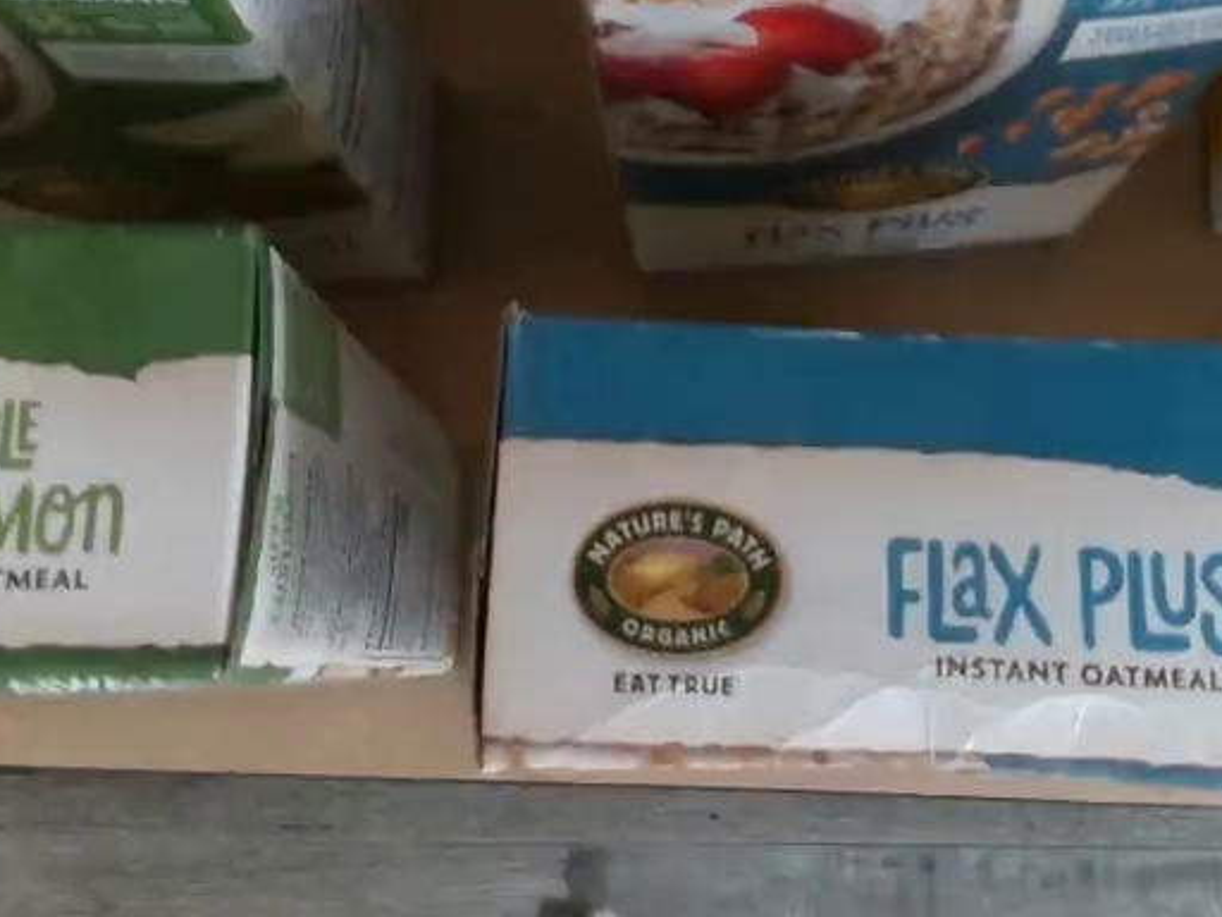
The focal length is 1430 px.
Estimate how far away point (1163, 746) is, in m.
0.197
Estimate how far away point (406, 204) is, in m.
0.377
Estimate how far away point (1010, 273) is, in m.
0.420
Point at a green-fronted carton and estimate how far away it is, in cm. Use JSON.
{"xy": [187, 488], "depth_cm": 20.4}
